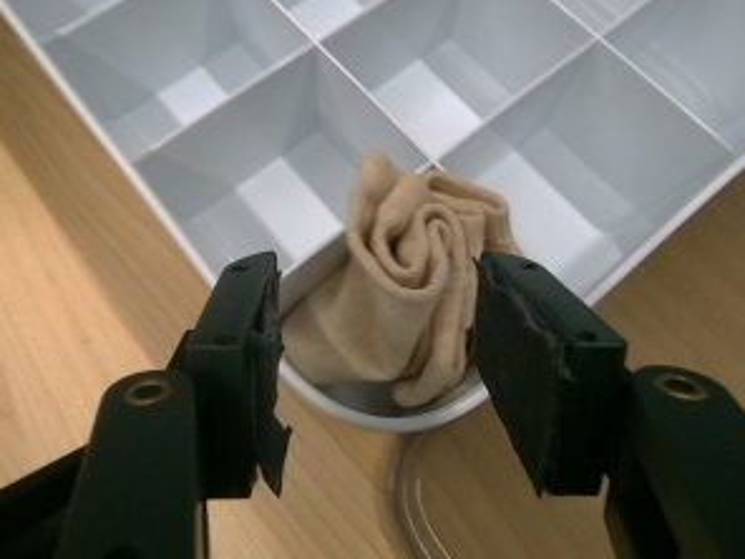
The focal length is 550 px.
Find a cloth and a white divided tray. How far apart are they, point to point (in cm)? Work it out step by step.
Cloth: pixel (378, 326), depth ≈ 16.0 cm
White divided tray: pixel (590, 79), depth ≈ 20.7 cm
Difference across the image ≈ 12.2 cm
Depth difference = 20.7 − 16.0 = 4.7 cm
Straight-line distance = √(difference across the image² + depth difference²) = √(12.2² + 4.7²) = 13.1 cm
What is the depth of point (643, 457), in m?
0.062
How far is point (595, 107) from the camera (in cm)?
21.3
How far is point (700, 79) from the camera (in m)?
0.242
